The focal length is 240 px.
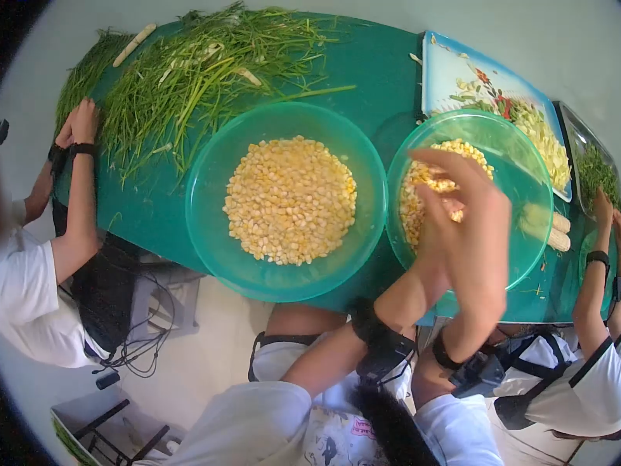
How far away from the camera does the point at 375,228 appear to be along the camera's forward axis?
24.4 centimetres

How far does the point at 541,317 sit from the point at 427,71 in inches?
21.54

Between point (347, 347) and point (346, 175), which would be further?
point (346, 175)

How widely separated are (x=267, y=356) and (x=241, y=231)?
261 millimetres

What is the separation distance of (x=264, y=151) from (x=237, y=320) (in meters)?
0.889

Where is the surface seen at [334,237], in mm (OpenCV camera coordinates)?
(31, 6, 307)

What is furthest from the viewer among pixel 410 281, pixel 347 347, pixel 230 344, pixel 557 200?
pixel 230 344

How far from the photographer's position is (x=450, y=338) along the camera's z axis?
0.183m

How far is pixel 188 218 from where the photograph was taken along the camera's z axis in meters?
0.257

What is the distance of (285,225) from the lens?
0.993 feet

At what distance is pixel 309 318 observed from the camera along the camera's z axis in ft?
1.386

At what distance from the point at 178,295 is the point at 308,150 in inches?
42.57

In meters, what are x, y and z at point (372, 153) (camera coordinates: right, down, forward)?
(0.071, -0.092, 0.259)

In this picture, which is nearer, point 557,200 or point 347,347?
point 347,347

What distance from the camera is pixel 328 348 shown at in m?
0.268

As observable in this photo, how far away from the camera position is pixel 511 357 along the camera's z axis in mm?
393

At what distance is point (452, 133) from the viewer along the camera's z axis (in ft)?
1.048

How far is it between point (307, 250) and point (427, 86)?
1.155 feet

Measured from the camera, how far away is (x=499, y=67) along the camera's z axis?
1.127 feet

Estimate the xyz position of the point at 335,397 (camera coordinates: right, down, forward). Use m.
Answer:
(0.034, 0.273, 0.326)

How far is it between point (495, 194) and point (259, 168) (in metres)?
0.278

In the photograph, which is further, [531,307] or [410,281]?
[531,307]

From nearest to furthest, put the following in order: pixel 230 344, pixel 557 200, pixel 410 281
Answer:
pixel 410 281, pixel 557 200, pixel 230 344
